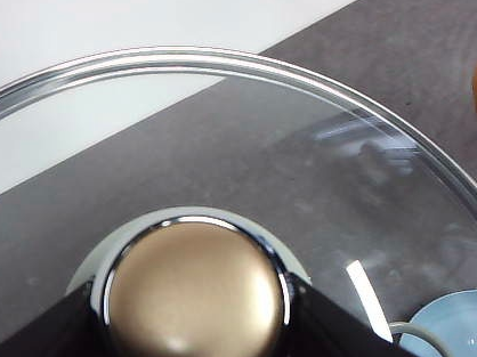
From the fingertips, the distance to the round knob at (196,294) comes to 1.3 in.
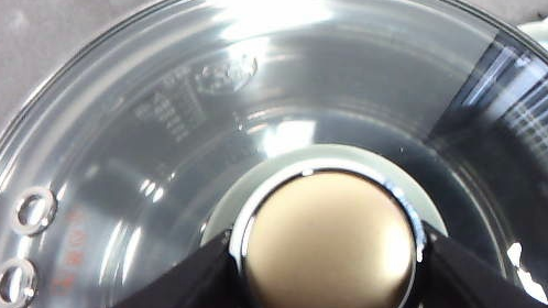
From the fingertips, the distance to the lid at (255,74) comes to 3.3 in.
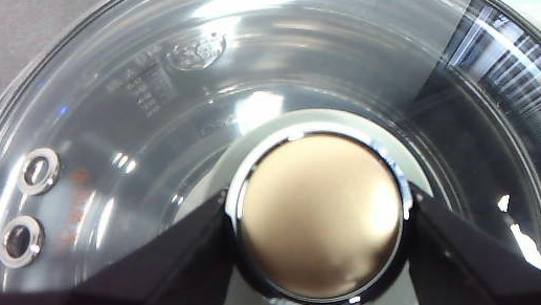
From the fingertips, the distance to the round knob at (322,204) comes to 1.1 in.
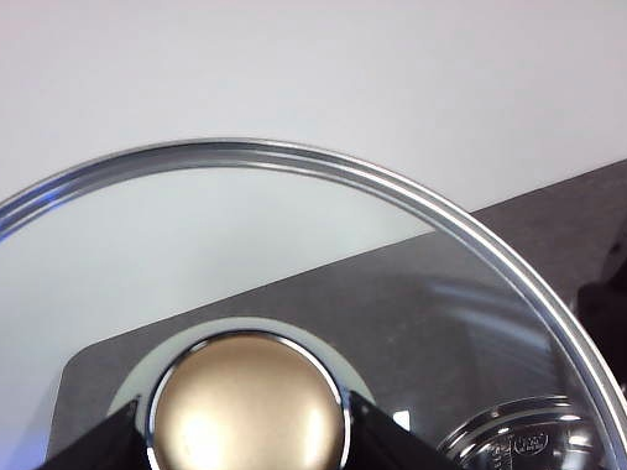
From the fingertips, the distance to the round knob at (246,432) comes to 1.2 in.
